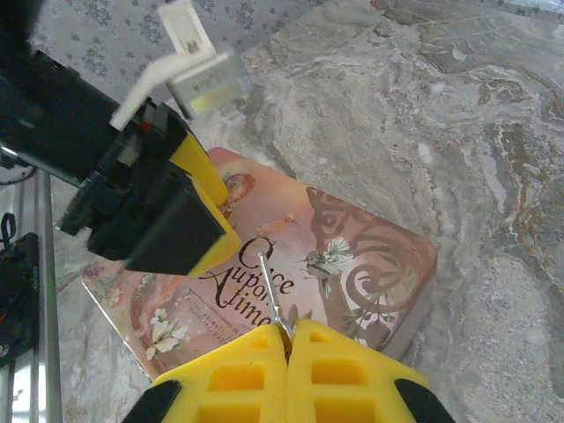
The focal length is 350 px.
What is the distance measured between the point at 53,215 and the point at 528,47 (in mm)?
700

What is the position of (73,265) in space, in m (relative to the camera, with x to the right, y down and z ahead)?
(-0.275, 0.071, 0.447)

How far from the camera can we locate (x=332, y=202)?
0.261 m

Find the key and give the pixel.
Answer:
(270, 287)

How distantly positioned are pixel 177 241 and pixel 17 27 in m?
0.118

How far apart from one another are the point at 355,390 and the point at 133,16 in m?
0.706

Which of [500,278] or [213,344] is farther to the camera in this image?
[500,278]

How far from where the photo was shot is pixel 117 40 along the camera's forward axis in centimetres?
60.2

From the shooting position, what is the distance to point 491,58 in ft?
1.386

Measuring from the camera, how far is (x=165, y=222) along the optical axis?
182 millimetres

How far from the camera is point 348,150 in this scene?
41.0 cm

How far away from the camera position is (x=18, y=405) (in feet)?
1.127

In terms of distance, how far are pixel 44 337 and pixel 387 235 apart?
399 millimetres

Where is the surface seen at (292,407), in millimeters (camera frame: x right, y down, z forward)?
(1, 32, 57)

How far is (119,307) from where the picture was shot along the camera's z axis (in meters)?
0.269

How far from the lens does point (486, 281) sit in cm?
27.3

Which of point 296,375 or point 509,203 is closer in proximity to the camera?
point 296,375

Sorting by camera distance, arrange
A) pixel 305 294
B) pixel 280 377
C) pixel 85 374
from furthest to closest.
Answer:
pixel 85 374, pixel 305 294, pixel 280 377
